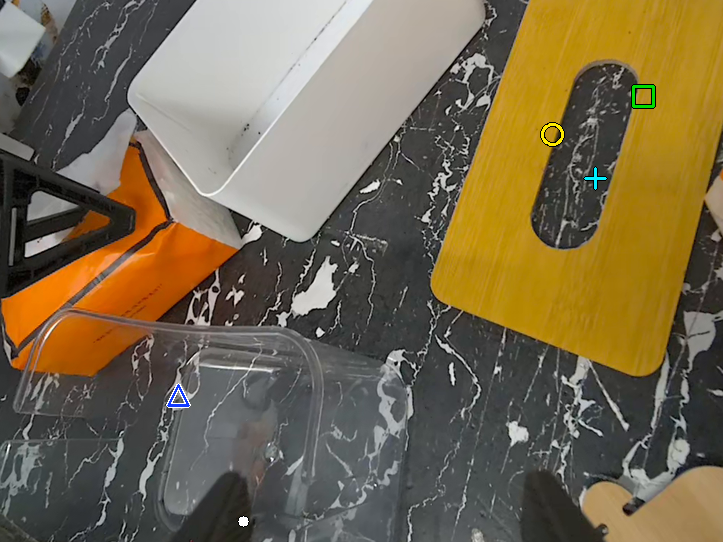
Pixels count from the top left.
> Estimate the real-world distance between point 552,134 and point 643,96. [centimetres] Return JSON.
{"answer_cm": 5.4}
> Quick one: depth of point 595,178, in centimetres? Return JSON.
{"answer_cm": 28.2}
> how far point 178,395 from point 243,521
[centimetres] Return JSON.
{"answer_cm": 31.3}
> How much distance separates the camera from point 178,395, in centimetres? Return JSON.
{"answer_cm": 37.8}
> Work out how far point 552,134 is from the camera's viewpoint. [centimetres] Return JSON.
{"answer_cm": 29.6}
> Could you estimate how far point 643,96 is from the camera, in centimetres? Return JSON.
{"answer_cm": 27.7}
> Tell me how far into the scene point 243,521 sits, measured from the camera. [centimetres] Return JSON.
{"answer_cm": 8.7}
